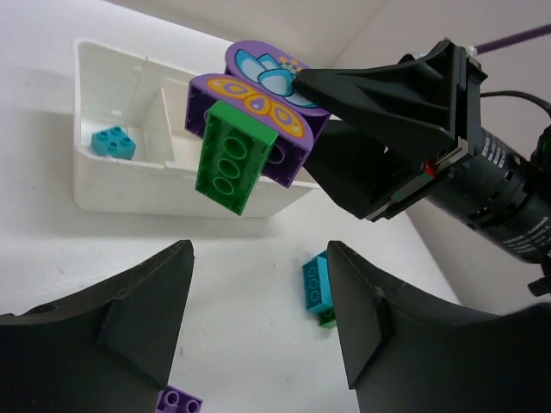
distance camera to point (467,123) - 179 mm
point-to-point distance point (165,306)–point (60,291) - 218 mm
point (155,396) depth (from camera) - 104 mm
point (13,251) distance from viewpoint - 270 mm
